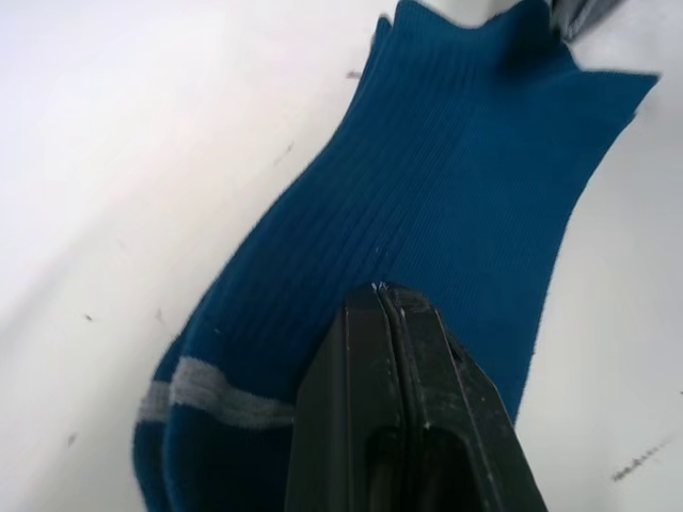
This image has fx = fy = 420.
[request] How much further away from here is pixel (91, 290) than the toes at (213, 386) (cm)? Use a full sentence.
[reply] The difference in camera distance, pixel (91, 290) minus the toes at (213, 386), is 4.5 centimeters.
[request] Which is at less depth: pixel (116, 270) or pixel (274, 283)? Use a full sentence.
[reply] In this photo, of pixel (116, 270) and pixel (274, 283), the one closer to the camera is pixel (274, 283).
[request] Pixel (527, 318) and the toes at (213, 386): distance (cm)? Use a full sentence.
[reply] From pixel (527, 318) to the toes at (213, 386) it is 7.7 centimeters.
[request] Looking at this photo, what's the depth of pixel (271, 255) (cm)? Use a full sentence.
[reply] In camera coordinates, pixel (271, 255) has a depth of 9.4 centimeters.
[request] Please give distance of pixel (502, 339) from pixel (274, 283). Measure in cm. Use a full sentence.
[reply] The Euclidean distance from pixel (502, 339) to pixel (274, 283) measures 5.6 centimeters.
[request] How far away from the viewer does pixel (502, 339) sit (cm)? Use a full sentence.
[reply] In camera coordinates, pixel (502, 339) has a depth of 10.2 centimeters.
